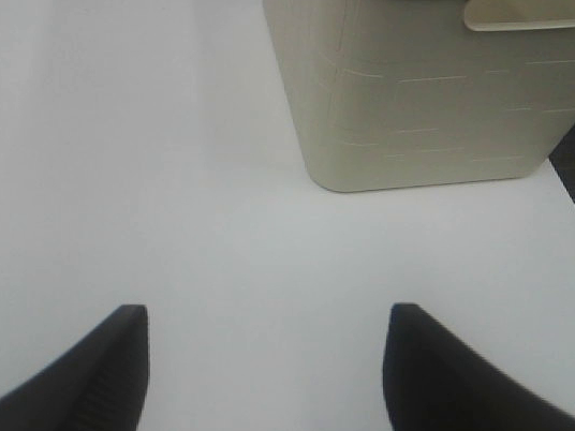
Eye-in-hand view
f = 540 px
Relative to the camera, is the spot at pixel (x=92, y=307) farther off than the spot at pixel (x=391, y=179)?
no

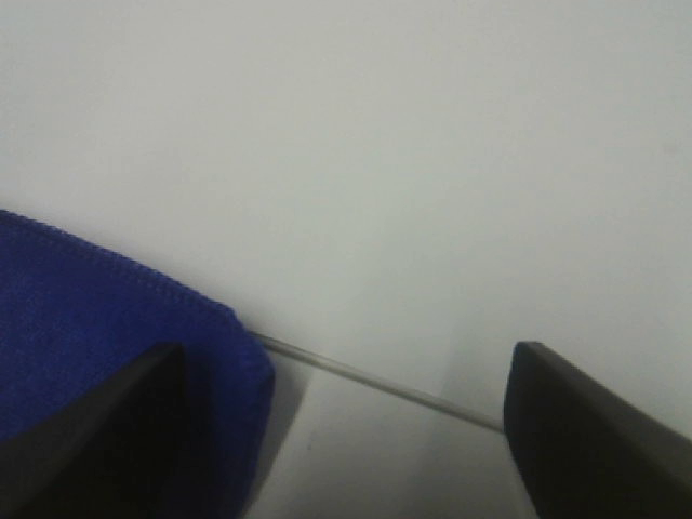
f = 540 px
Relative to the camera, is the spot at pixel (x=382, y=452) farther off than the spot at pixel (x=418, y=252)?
no

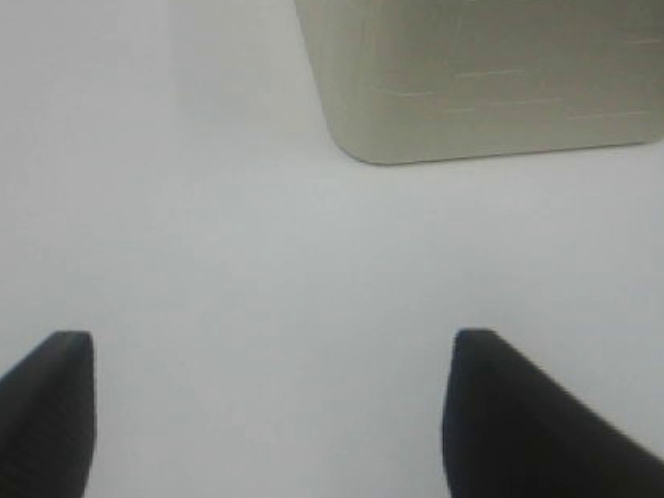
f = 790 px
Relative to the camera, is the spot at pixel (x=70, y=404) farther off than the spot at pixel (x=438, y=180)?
no

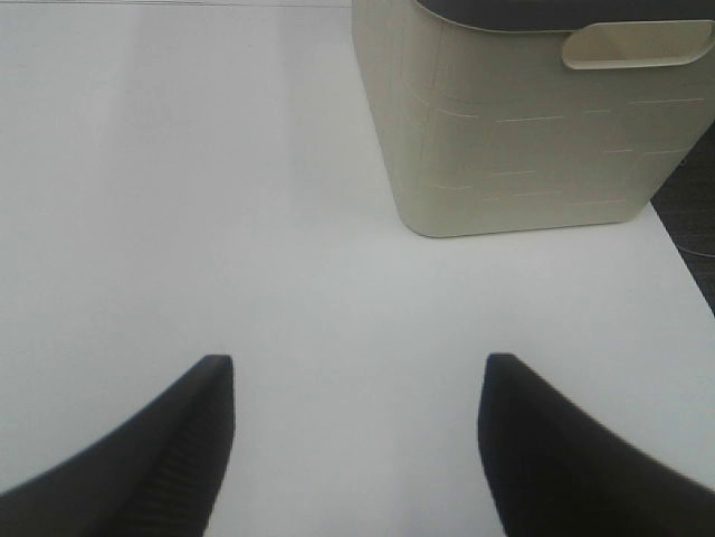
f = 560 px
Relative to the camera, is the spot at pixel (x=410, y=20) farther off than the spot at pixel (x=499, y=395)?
yes

